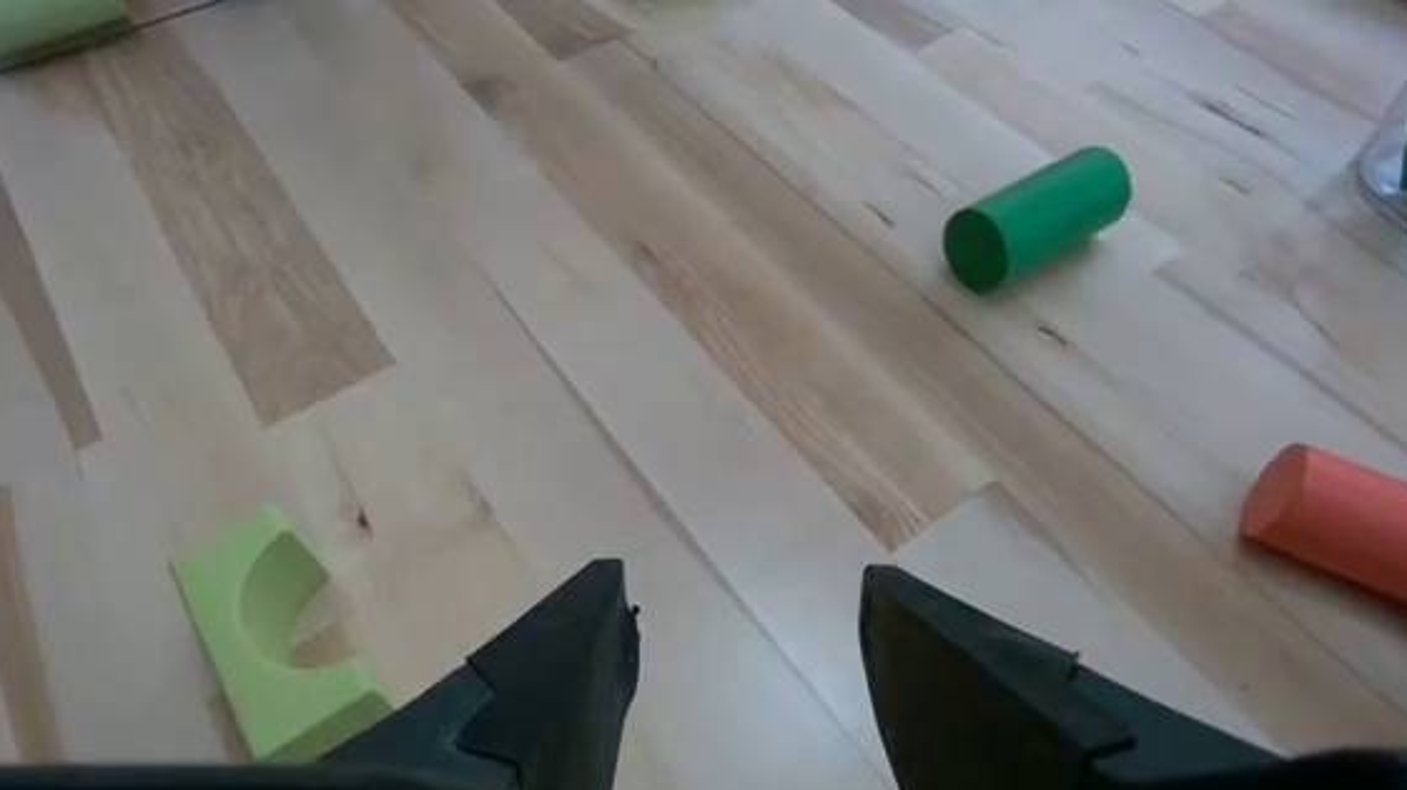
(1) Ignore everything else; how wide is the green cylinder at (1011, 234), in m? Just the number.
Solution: 0.028
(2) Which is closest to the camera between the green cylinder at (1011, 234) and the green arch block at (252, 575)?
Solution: green arch block
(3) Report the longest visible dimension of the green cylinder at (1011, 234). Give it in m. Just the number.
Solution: 0.067
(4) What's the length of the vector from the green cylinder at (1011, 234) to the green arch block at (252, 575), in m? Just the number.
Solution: 0.247
